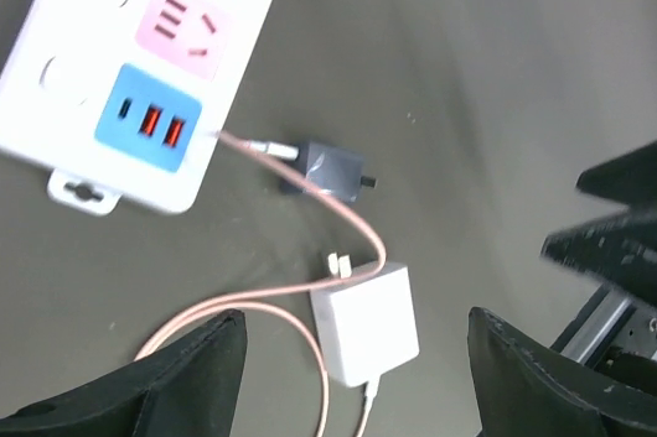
<question>If a strip of tape covers one side edge of the picture far enough to hide the white power strip @ (x=120, y=78) but not the white charger @ (x=366, y=326), which edge is it on: right or left?</question>
<answer>left</answer>
<question>A crop window is centered on the white power strip @ (x=120, y=78). To re-center it on the white charger @ (x=366, y=326), which way should it slide, right or left?</question>
<answer>right</answer>
